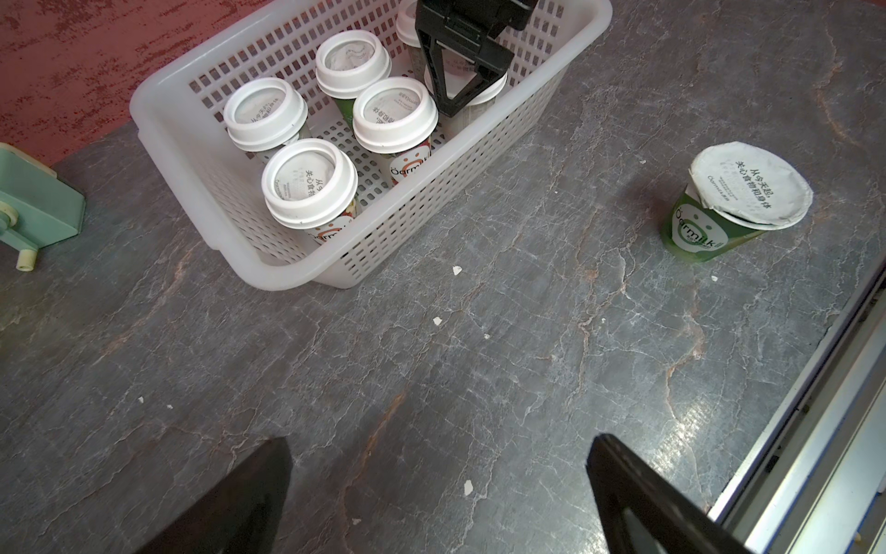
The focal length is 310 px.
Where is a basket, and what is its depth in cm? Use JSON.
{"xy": [170, 114], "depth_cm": 27.6}
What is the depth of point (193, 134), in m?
0.291
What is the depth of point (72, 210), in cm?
34.4
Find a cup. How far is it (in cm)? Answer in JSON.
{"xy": [352, 54], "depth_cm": 30.4}
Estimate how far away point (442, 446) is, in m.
0.229
